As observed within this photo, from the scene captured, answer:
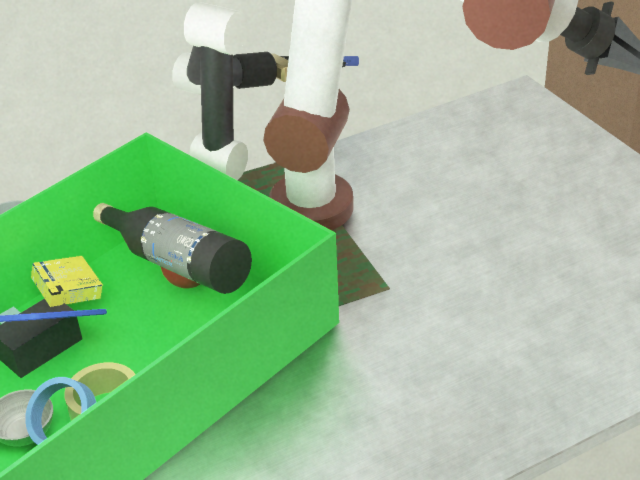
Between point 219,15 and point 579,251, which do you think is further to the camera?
point 579,251

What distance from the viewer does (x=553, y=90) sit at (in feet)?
10.254

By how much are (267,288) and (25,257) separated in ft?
1.379

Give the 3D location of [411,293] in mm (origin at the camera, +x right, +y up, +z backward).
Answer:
(139, -81, -1658)

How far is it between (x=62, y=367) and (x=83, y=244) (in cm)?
23.1

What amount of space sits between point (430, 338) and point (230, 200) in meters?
0.362

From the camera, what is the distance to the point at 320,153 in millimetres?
1674

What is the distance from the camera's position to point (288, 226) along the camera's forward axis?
1.566m

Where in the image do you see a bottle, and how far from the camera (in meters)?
(181,246), 1.488 meters

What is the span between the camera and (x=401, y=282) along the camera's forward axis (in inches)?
66.09

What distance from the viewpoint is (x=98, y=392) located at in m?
1.511

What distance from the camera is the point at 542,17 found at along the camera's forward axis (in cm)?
130.6

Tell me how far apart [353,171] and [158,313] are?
466 mm

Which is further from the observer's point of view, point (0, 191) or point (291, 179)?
point (0, 191)

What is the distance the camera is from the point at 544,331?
158.3cm

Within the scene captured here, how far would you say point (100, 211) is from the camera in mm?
1650

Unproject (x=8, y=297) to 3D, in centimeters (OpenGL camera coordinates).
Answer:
(-46.7, -8.6, -163.7)
